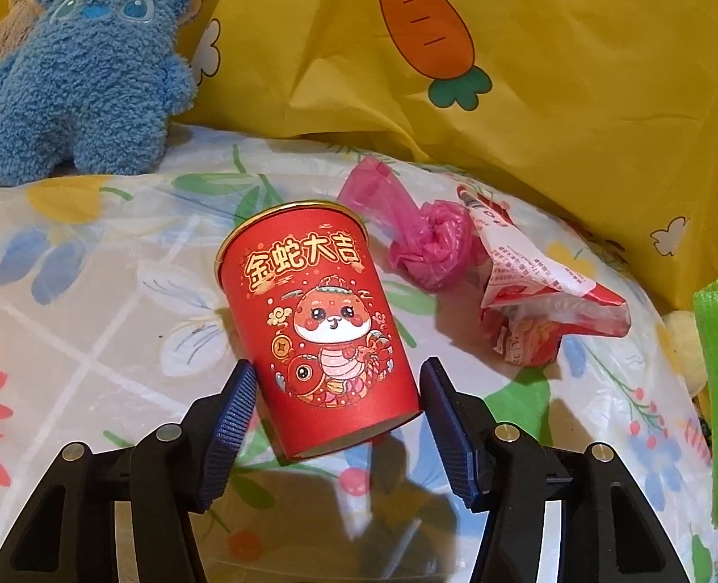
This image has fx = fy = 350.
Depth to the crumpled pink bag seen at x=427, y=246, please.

20.9 cm

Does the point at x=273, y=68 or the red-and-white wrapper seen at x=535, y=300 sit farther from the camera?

the point at x=273, y=68

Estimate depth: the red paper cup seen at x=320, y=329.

10.6 cm

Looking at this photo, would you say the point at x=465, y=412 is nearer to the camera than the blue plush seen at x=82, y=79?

yes

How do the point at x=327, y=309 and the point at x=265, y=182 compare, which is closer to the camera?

the point at x=327, y=309

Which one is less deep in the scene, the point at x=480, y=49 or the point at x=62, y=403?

the point at x=62, y=403

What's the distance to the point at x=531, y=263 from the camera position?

14.4 cm

